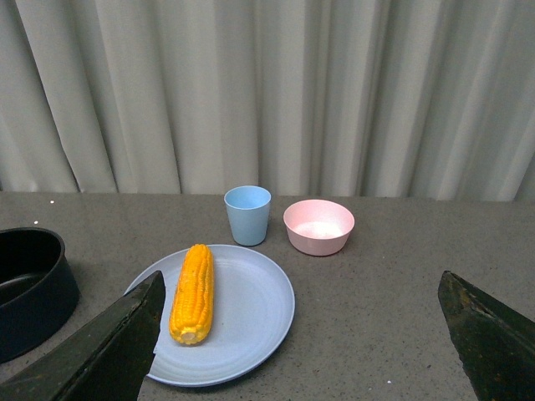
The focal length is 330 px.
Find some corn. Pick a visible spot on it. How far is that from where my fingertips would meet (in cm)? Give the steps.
Where the fingertips would meet: at (294, 279), depth ≈ 10.0 cm
Corn: at (193, 293), depth ≈ 40.5 cm
Ahead = object depth - fingertip depth = 40.5 - 10.0 = 30.5 cm
Right of the fingertips ≈ -9.9 cm
Down from the fingertips ≈ 8.6 cm
Straight-line distance = √(ahead² + right² + down²) = √(30.5² + (-9.9)² + 8.6²) = 33.2 cm
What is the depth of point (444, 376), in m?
0.365
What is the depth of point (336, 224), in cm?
60.0
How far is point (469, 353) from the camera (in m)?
0.086
